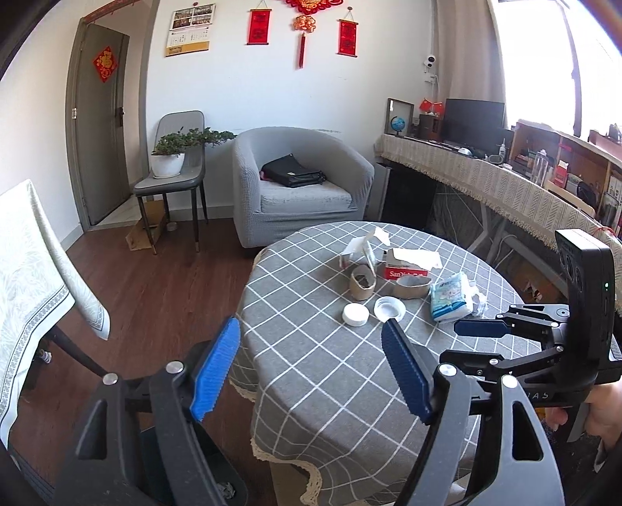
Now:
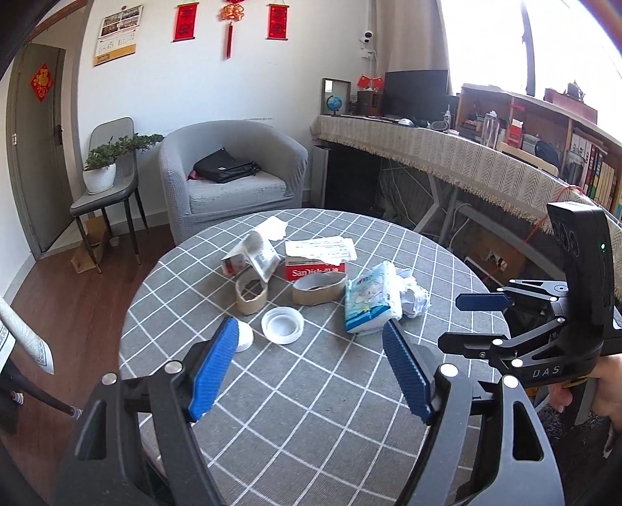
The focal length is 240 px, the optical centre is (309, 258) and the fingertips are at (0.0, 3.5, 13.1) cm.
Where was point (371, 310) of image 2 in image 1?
[452, 304]
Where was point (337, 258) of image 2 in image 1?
[429, 265]
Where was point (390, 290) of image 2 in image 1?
[465, 292]
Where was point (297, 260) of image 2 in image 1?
[397, 263]
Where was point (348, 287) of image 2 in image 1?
[432, 288]
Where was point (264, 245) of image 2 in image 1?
[370, 249]
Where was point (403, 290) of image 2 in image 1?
[472, 294]
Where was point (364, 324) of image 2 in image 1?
[447, 314]
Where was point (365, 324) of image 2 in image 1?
[448, 314]
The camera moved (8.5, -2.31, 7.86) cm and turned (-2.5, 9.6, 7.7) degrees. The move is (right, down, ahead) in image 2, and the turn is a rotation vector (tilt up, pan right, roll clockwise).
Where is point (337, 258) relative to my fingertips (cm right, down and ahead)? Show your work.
Match in image 1: (429, 265)
Lens distortion: too large to triangulate
Depth by eye ~ 25.4 cm
Right of the camera = (x - centre x) * depth / focal length = (337 - 309) * 25.4 / 240 = 3.0 cm
Down from the camera = (y - centre y) * depth / focal length = (258 - 258) * 25.4 / 240 = 0.0 cm
Offset = (right, down, depth) - fingertips = (3.0, 0.0, 25.4) - (0.0, 3.5, 13.1) = (3.0, -3.5, 12.3) cm
If I closed now, would that point be between the fingertips? no
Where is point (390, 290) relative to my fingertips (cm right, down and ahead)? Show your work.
Match in image 1: (465, 292)
Lens distortion: large, but it mostly cancels out here
Corrected for the turn = (465, 292) rotated by (2.5, -9.6, -7.7) degrees = (415, 262)
Shift in y = 262 - 290 = -28 px
Pixels from centre = 262 - 258 = 4 px
Depth = (focal length * move down - pixels from centre * move ahead) / shift = (240 * (-2.31) - 4 * 7.86) / (-28) = (-554.4 - 31.44) / (-28) = -585.84 / (-28) = 20.9 cm
Right of the camera ~ 7.4 cm
Down from the camera ~ 3.0 cm
Offset = (right, down, depth) - fingertips = (7.4, 3.0, 20.9) - (0.0, 3.5, 13.1) = (7.4, -0.5, 7.8) cm
If I closed now, would that point be between the fingertips? no
